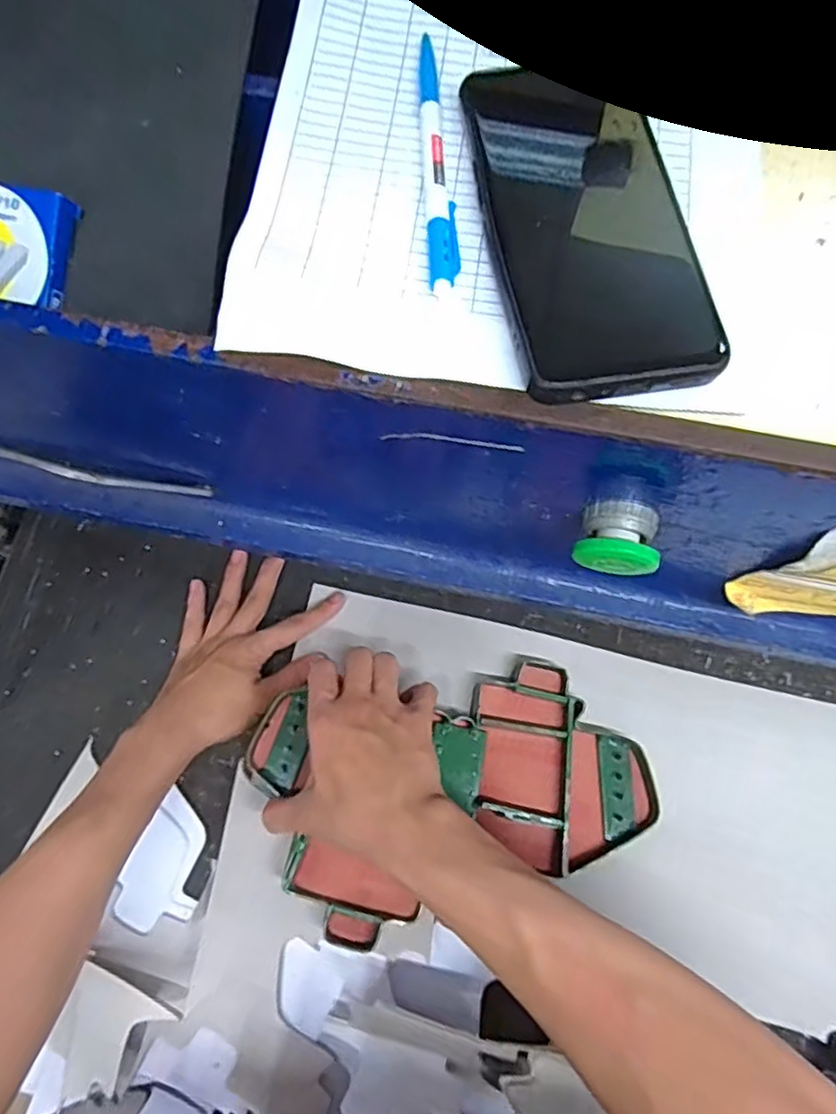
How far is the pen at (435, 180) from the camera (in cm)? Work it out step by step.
Edges: (428, 36), (441, 295)
Actual span across the view ≈ 11.1 cm
Span in the image = √((441 - 428)² + (295 - 36)²) = 259 px
Focal length ≈ 650 px
Depth = focal length × actual span / span in the image = 650 × 11.1 / 259 = 27.9 cm
